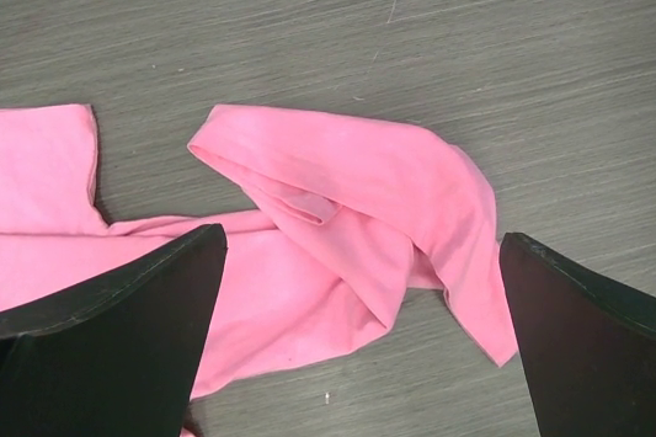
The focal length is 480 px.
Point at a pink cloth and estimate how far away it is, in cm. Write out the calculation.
Position in the image: (376, 209)
Edge pixels: (244, 107), (244, 377)
Size in the image = 377 - 107 = 270 px
Physical size ≈ 19.9 cm
Distance = focal length × physical size / size in the image = 480 × 19.9 / 270 = 35.4 cm
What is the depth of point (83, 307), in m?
0.083
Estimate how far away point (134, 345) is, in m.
0.094
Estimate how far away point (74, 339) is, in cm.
7.4
